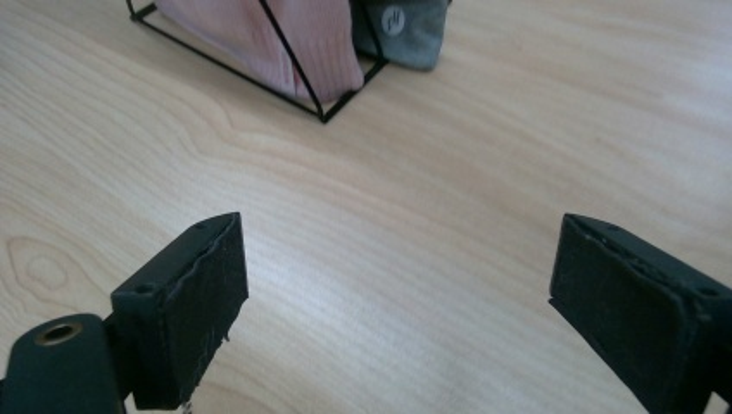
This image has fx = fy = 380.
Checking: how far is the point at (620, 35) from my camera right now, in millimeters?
268
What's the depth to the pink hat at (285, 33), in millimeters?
198
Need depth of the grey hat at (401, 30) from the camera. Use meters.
0.240
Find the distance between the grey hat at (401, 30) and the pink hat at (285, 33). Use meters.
0.081
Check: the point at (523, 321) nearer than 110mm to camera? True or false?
false
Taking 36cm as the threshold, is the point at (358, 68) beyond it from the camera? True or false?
false
